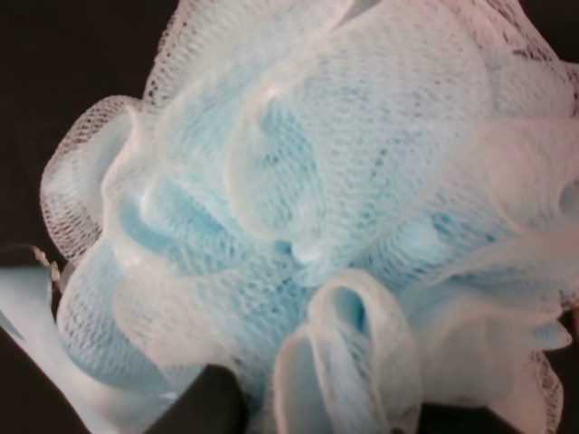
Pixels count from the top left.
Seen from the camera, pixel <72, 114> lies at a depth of 26.4cm.
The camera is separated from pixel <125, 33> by 25.7cm.
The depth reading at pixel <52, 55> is 25.8cm.
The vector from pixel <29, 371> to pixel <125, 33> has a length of 18.0cm.
